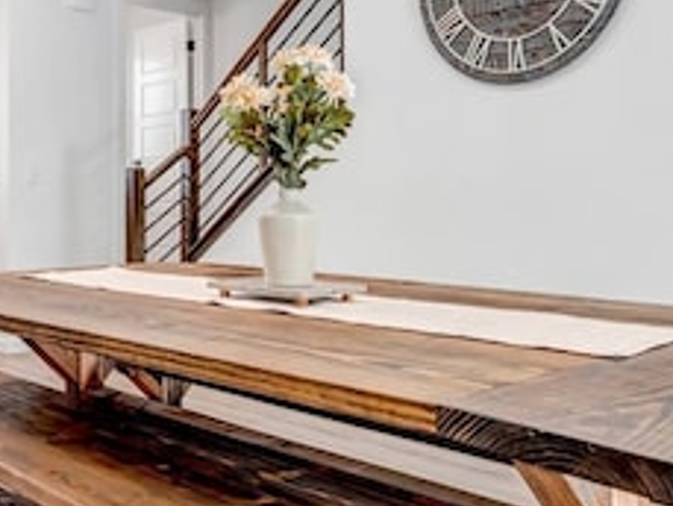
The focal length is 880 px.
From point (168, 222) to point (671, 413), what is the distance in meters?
5.51

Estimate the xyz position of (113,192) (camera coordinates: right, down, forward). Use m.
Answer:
(-1.54, -0.42, 5.84)

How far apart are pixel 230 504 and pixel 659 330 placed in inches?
33.4

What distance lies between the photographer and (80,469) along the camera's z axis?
1760 mm

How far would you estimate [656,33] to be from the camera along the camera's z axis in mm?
3135

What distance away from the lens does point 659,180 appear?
10.4ft

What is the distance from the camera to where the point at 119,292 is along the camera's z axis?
2198 millimetres

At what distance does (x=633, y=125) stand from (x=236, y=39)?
12.1 ft

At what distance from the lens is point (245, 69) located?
525 cm

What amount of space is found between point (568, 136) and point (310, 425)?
5.07 feet

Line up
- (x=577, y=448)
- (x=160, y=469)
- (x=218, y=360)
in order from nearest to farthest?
(x=577, y=448) → (x=218, y=360) → (x=160, y=469)

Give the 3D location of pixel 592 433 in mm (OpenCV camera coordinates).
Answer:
(270, 193, 1028)

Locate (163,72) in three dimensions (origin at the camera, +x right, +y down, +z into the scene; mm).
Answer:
(-1436, -1483, 6962)

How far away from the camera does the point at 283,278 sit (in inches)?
82.3

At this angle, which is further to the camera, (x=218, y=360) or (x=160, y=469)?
(x=160, y=469)

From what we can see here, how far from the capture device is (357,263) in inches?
159

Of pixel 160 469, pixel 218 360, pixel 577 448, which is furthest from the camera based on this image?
pixel 160 469

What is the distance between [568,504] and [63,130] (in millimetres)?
4691

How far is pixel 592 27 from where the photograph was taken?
10.6 feet

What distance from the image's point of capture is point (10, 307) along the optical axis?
1.93 metres

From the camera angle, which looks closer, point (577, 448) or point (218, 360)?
point (577, 448)

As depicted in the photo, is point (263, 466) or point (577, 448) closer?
point (577, 448)

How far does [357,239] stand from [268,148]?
80.1 inches
